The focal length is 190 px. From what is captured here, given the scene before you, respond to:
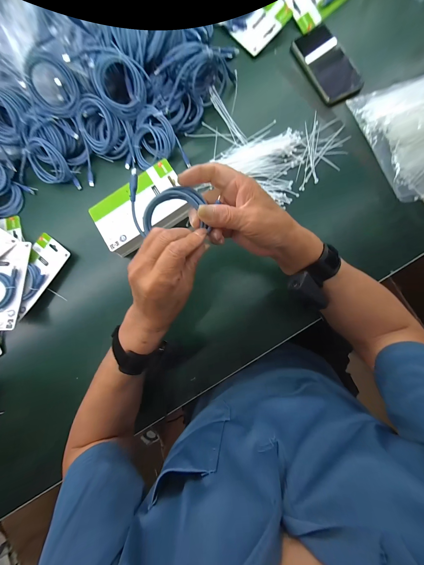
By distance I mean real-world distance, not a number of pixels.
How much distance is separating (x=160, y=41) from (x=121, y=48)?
0.071m

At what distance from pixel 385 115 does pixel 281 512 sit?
580 mm

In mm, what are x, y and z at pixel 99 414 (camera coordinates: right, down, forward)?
(-160, 187, 274)

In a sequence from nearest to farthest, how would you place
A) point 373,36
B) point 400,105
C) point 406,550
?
point 406,550
point 400,105
point 373,36

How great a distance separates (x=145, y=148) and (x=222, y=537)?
22.23 inches

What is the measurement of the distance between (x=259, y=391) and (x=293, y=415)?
0.245 ft

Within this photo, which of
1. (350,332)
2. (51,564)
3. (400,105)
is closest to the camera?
(51,564)

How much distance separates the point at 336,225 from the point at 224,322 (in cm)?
34.8

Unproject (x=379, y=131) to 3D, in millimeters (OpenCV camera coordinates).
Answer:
(307, -278, 355)

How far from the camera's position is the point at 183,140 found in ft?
1.383

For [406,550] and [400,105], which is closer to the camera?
[406,550]

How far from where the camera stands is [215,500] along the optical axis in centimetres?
17.1

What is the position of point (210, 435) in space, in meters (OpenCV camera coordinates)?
(-0.002, 0.191, 0.240)

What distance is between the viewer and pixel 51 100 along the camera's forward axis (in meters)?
0.376

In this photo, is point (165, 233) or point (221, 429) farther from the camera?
point (221, 429)

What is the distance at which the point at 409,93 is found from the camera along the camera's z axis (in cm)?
34.8

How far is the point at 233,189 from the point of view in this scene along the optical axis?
22.7 centimetres

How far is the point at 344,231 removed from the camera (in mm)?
443

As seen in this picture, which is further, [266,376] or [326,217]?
[326,217]

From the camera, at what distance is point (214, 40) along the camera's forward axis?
420 mm

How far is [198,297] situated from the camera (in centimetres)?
39.1

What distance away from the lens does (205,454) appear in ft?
0.702

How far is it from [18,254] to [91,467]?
0.417m
